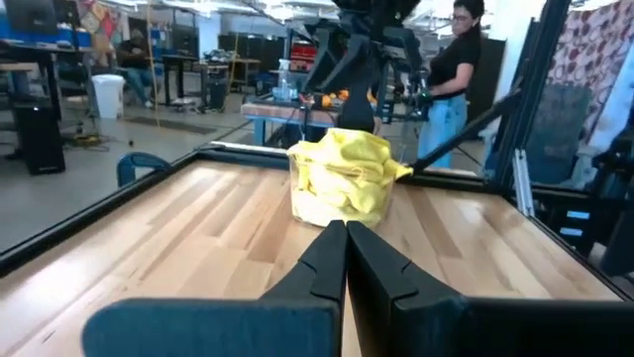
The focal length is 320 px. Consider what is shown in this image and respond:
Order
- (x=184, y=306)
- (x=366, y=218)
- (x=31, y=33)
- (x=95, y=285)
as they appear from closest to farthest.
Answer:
(x=184, y=306) → (x=95, y=285) → (x=366, y=218) → (x=31, y=33)

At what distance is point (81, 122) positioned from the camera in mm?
4208

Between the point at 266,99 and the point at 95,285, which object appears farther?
the point at 266,99

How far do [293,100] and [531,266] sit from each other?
1.77m

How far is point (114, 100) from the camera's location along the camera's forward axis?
4459 millimetres

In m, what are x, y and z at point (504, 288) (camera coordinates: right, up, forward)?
(0.238, -0.137, 0.409)

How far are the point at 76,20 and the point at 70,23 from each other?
0.647 feet

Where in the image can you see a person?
(451, 79)

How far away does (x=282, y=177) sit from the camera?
725mm

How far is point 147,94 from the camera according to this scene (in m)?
4.69

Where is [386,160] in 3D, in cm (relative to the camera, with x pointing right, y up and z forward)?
(11.3, 3.6, 53.8)

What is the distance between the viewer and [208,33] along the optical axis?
454.8 centimetres

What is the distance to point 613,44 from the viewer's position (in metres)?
1.82

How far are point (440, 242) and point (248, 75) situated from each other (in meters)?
4.68

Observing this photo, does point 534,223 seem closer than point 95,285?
No

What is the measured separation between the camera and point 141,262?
0.39 m

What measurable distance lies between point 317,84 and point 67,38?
4.65m

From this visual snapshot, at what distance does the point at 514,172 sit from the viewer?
712 millimetres
